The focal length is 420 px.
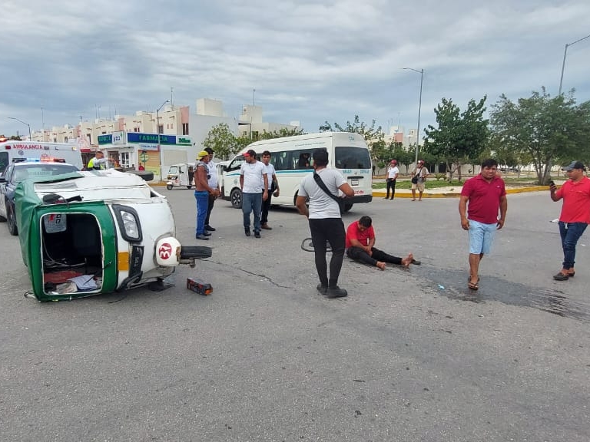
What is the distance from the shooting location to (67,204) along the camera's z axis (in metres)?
4.08

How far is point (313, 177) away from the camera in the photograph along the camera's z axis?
477cm

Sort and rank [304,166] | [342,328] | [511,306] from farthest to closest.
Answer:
[304,166], [511,306], [342,328]

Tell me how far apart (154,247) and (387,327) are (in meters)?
2.50

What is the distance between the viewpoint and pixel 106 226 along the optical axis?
406 cm

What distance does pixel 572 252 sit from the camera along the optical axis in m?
5.92

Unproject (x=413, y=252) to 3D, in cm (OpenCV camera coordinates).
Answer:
(205, 55, 739)

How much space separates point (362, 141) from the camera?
12823 millimetres

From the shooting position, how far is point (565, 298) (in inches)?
204

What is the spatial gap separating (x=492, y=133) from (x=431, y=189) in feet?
41.1

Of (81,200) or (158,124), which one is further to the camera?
(158,124)

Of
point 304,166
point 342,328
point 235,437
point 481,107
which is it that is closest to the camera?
point 235,437

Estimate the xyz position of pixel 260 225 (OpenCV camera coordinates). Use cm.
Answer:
(-74, 9, 867)

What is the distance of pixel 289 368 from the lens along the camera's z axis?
3.20m

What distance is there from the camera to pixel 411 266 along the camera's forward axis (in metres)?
6.43

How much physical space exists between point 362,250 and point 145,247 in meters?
3.36

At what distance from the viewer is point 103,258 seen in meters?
4.12

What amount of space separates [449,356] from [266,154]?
6436mm

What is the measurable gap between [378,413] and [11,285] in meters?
4.64

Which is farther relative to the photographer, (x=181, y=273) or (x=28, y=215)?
(x=181, y=273)

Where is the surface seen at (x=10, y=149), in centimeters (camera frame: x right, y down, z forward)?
(-960, -242, 1362)

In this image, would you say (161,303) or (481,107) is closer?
(161,303)

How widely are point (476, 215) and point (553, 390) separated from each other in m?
2.56
